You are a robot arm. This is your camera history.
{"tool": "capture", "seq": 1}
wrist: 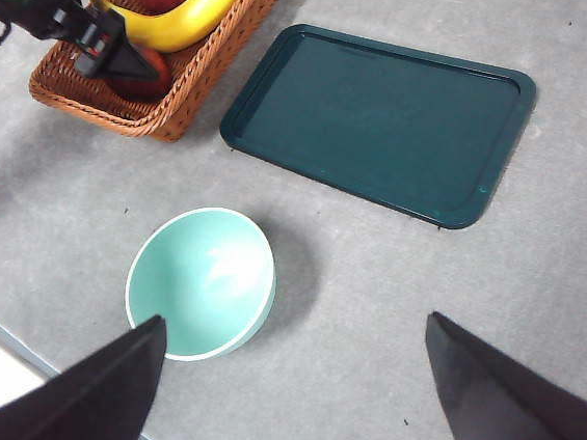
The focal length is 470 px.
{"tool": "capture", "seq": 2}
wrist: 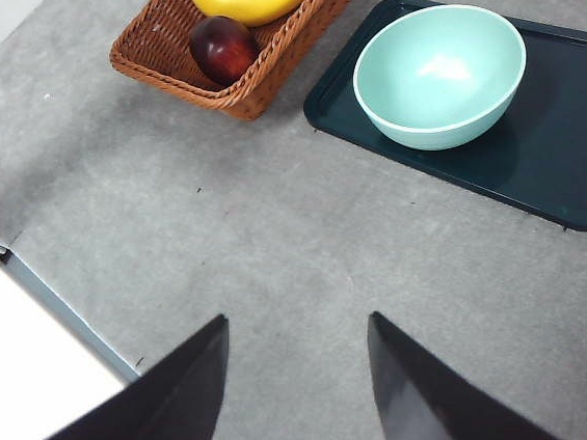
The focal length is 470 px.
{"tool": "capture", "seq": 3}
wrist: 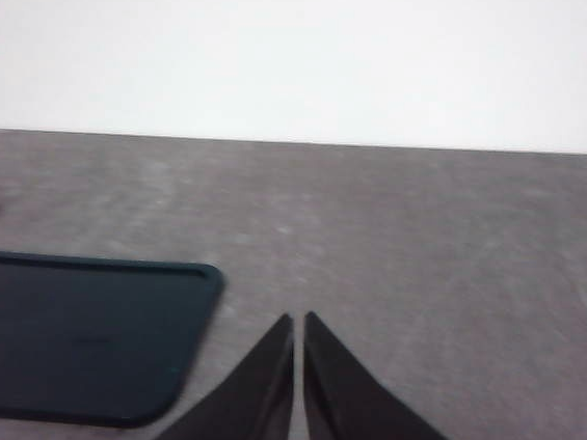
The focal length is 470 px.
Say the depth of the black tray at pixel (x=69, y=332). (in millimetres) 346
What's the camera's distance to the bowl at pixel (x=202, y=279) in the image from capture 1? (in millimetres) 410
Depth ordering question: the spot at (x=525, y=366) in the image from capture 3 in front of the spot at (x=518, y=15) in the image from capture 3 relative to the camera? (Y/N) Y.
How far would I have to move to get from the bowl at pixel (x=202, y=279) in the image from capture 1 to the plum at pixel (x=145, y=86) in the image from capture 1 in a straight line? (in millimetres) 223
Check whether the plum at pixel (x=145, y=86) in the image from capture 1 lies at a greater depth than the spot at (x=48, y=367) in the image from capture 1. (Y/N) Y.
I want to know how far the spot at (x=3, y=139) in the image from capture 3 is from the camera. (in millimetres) 719
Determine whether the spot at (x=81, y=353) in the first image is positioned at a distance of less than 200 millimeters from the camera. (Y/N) N.
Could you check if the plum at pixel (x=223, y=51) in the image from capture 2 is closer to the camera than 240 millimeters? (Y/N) N.
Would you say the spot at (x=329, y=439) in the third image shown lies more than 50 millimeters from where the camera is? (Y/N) Y.
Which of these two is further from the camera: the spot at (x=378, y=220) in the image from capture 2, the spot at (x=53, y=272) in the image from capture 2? spot at (x=53, y=272) in the image from capture 2
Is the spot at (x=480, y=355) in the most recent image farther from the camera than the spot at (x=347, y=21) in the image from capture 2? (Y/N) N.
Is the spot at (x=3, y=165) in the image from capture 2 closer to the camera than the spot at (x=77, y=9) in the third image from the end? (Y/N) N.
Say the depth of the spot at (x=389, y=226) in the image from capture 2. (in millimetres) 360
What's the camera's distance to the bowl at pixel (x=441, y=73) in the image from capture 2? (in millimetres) 393
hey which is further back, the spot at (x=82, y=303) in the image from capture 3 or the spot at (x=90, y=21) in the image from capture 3 spot at (x=90, y=21) in the image from capture 3
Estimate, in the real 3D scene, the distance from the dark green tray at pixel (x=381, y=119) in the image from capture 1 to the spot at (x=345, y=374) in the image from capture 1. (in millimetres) 230
